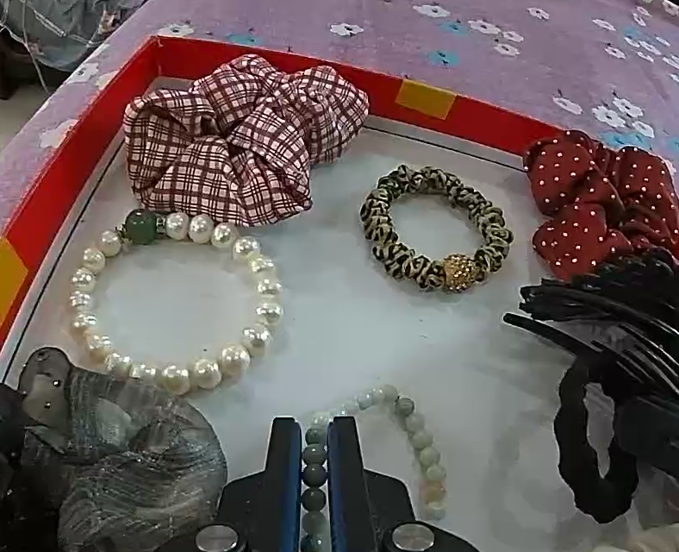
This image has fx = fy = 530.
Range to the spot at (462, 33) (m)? 0.349 m.
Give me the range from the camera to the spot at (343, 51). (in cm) 30.0 cm.
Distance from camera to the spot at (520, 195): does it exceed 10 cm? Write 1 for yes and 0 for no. 1
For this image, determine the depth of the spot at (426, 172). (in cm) 21.3 cm.
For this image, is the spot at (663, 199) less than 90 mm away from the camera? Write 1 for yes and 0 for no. 0
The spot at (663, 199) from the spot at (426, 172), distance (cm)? 11.1 cm.
